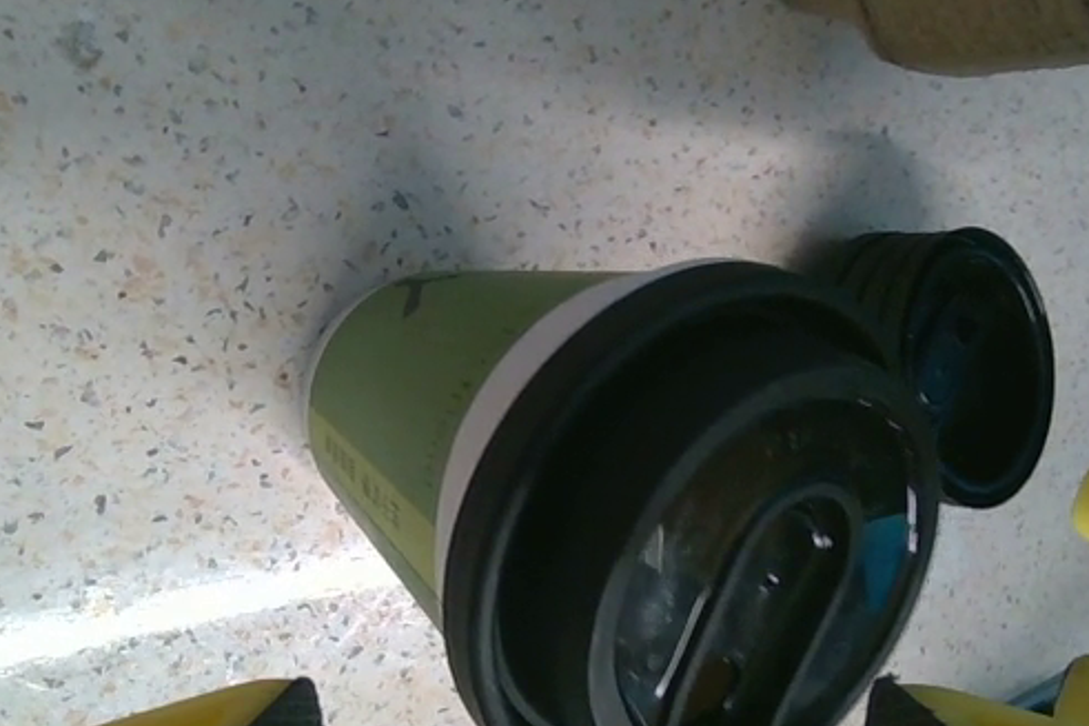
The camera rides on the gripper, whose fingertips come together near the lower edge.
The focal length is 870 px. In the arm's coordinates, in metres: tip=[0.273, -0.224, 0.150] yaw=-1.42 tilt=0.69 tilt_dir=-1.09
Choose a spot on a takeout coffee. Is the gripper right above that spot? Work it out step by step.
Takeout coffee: at (682, 542)
Where the gripper would land: (459, 617)
Gap right in the picture ≈ 0.026 m
Gap up in the picture ≈ 0.009 m
Picture right, in the arm's axes = (cos(yaw), sin(yaw)) = (cos(-1.42), sin(-1.42)) = (0.150, -0.989)
Picture up, in the arm's axes = (-sin(yaw), cos(yaw)) = (0.989, 0.150)
Move = gap right × picture right + gap up × picture up = 0.026 × (0.150, -0.989) + 0.009 × (0.989, 0.150) = (0.013, -0.024) m
Target = tip + move = (0.273, -0.224) + (0.013, -0.024) = (0.286, -0.248) m
Length of the move = √(0.013² + (-0.024)²) = 0.027 m
Lined up (within 0.02 m)? 0.027 ≥ 0.02, so no
